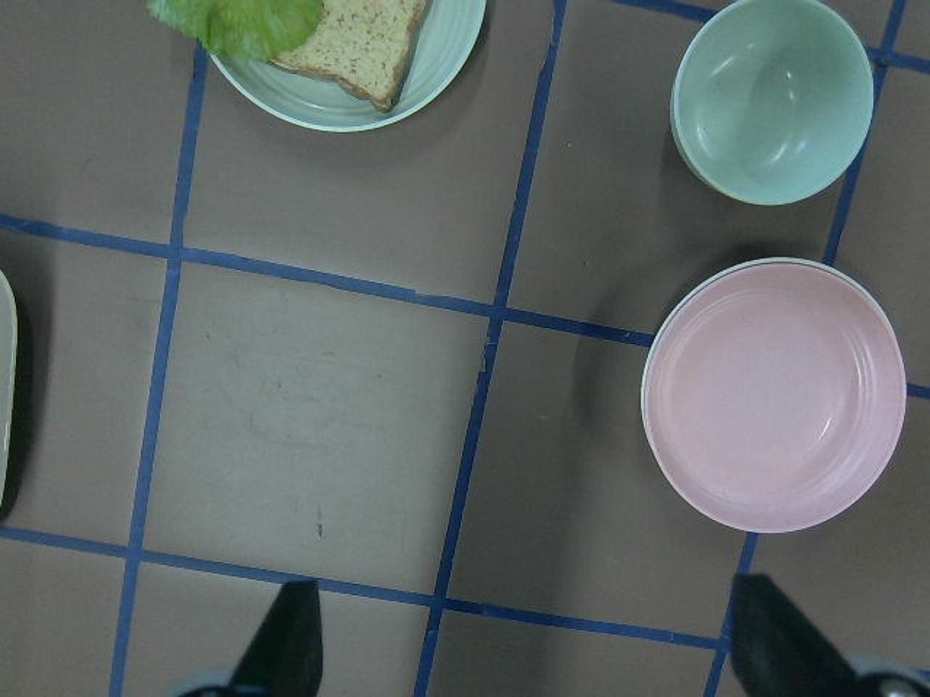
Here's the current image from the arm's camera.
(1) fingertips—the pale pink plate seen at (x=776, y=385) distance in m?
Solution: Roughly 0.433 m.
